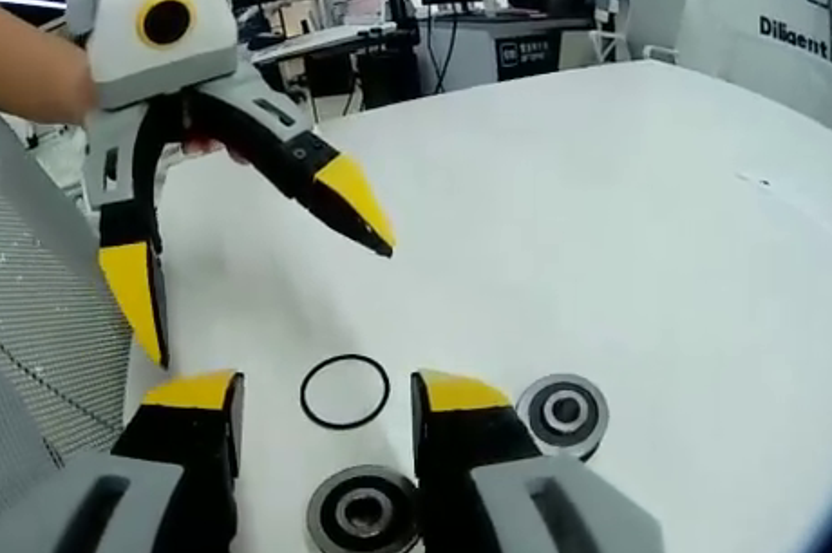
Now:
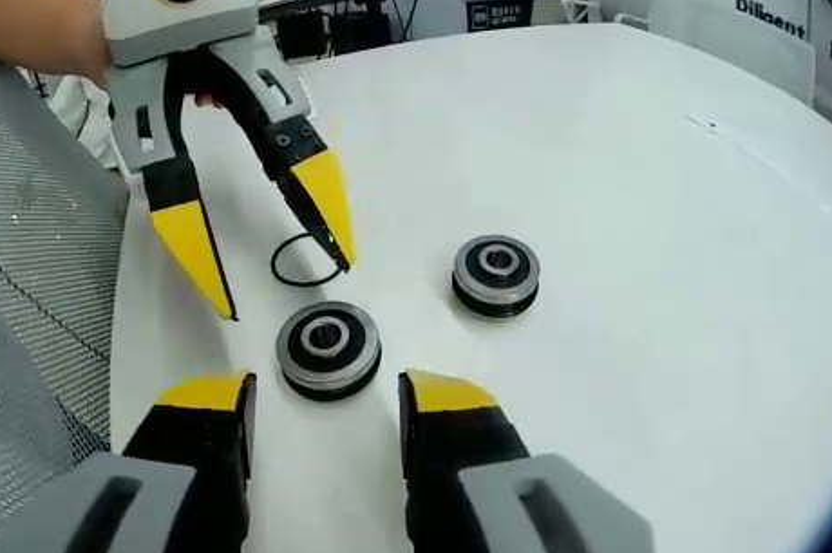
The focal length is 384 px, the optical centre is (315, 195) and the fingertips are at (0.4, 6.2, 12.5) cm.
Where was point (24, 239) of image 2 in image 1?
[26, 313]
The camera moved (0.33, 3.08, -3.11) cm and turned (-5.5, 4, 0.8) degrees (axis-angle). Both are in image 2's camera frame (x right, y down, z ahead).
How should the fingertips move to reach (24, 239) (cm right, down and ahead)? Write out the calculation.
Same point in image 1: (26, 313)
Lens distortion: too large to triangulate
Estimated depth ≈ 19.5 cm
Right of the camera ≈ -18.8 cm
Down from the camera ≈ 2.8 cm
From the fingertips = (right, down, depth) - fingertips = (-18.8, 2.8, 19.5) - (0.4, 6.2, 12.5) = (-19.2, -3.4, 7.0) cm
Between the fingers? no
